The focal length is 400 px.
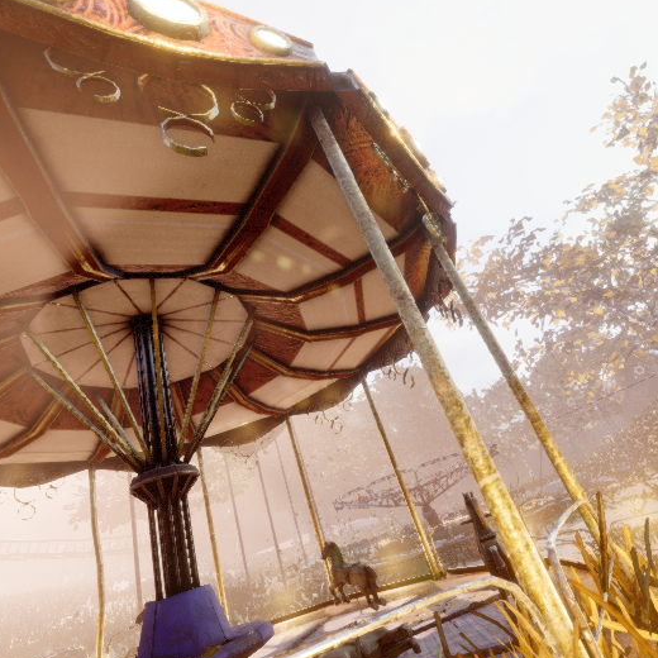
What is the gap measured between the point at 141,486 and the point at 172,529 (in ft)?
1.78

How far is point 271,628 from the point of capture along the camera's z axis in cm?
386

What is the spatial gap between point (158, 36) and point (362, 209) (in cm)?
133

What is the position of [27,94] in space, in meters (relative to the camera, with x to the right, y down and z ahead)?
(-1.62, -1.26, 2.13)

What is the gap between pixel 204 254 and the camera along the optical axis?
11.7 ft

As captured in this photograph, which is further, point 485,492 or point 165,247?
point 165,247

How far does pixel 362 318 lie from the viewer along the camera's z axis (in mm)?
5508

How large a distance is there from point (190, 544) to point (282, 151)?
3858mm

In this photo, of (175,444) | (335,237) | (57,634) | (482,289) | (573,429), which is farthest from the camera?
(573,429)

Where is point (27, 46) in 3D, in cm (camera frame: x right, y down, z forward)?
(-154, -144, 202)

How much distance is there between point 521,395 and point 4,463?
7720mm

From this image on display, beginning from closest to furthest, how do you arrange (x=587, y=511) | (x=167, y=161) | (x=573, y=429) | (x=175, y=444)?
(x=167, y=161) → (x=587, y=511) → (x=175, y=444) → (x=573, y=429)

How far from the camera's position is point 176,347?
5.90m

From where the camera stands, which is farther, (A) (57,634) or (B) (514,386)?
(A) (57,634)

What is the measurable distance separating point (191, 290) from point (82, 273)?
4.73 feet

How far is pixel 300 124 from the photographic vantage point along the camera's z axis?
278cm

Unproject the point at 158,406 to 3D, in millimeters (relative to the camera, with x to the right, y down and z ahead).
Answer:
(-1815, 828, 4244)

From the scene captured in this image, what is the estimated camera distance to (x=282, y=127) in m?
2.79

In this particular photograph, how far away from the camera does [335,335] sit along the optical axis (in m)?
5.63

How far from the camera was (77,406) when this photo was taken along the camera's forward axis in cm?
577

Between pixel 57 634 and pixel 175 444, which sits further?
pixel 57 634

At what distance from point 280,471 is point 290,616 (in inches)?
2786

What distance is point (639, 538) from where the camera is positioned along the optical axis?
10672 millimetres
